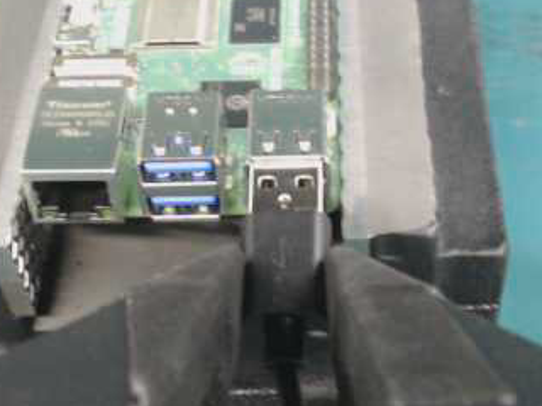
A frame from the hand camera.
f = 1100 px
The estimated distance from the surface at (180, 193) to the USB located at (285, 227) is 3 centimeters.
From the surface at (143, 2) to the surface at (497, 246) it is 9 centimeters.
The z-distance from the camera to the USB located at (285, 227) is 17 centimeters.
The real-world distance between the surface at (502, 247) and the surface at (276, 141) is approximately 4 centimeters.
